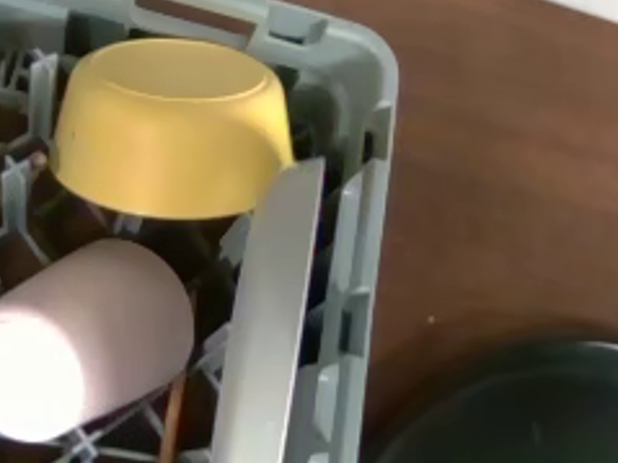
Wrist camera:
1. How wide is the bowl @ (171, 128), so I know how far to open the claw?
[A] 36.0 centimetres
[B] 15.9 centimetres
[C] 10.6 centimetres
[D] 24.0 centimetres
C
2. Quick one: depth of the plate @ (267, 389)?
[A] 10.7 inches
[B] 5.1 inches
A
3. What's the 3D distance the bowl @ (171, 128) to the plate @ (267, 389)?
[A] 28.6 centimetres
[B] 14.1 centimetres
B
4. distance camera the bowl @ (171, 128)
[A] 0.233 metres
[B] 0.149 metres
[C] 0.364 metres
C
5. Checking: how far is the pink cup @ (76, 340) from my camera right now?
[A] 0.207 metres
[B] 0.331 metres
B
